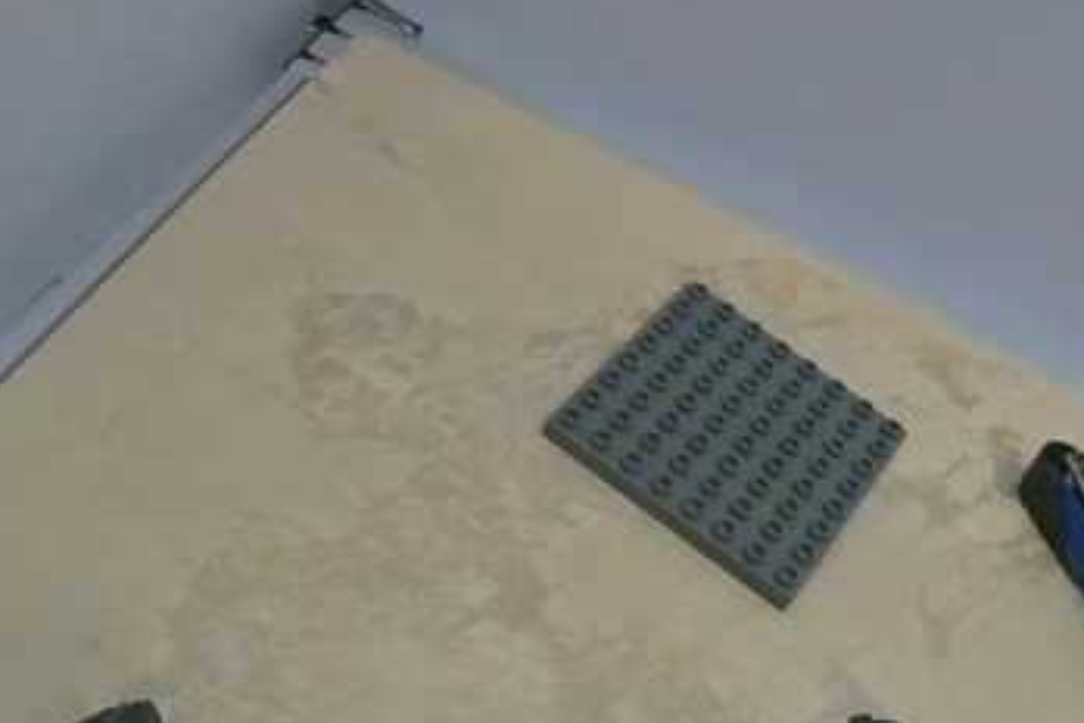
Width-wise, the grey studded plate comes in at 126 millimetres.
